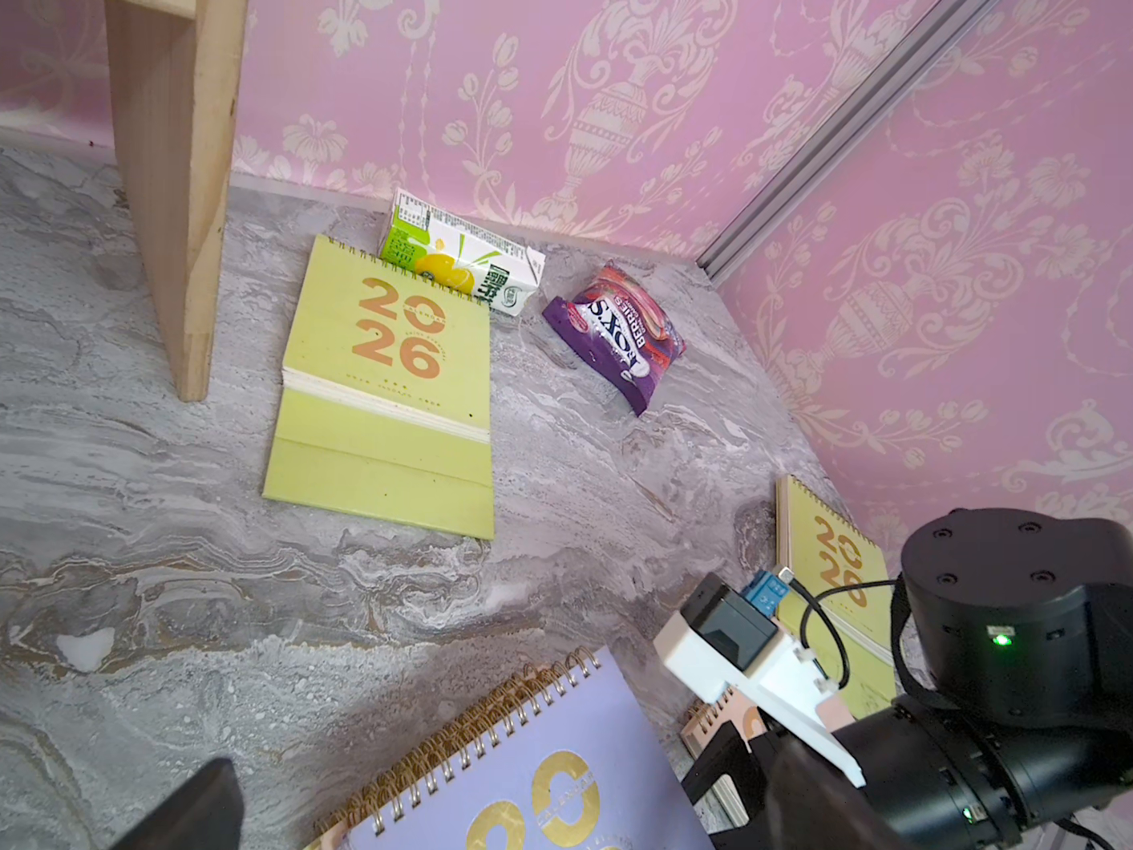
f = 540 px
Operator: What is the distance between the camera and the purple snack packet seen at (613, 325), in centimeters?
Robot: 51.9 centimeters
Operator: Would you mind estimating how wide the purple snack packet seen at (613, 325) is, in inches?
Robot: 4.4 inches
